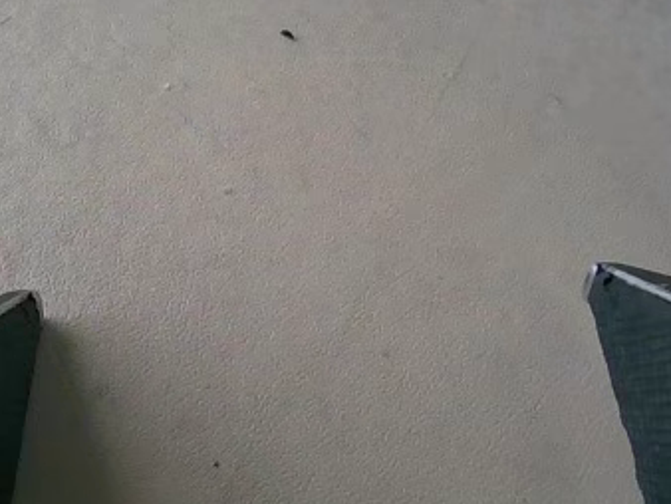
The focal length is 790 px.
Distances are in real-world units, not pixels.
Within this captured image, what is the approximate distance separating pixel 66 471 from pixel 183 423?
0.02 metres

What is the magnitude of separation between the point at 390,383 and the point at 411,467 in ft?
0.04

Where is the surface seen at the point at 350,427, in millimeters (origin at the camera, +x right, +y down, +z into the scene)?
(2, 23, 103)

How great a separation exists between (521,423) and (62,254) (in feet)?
0.22

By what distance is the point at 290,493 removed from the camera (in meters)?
0.10

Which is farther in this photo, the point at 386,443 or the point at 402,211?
the point at 402,211

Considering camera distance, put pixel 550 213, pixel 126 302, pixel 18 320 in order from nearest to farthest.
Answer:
pixel 18 320 < pixel 126 302 < pixel 550 213

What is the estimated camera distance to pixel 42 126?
0.389 ft

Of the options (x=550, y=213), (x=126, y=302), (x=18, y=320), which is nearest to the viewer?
(x=18, y=320)

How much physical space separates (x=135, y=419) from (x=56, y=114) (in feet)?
0.17

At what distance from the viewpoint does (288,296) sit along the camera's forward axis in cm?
11.2

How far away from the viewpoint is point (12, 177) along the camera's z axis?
0.11 metres

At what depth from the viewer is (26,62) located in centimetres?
12.5

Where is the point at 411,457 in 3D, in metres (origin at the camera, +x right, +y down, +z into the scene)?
(0.010, 0.027, 0.102)

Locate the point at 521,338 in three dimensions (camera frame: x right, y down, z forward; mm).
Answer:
(27, 13, 117)

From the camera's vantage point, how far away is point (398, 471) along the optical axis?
0.10m

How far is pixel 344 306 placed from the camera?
0.371ft

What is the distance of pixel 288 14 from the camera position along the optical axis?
14.6cm

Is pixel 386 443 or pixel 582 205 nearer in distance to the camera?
pixel 386 443

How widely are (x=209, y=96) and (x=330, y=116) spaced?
0.068ft

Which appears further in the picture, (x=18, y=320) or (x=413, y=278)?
(x=413, y=278)

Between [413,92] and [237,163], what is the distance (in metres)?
0.04

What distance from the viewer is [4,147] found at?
0.12 meters
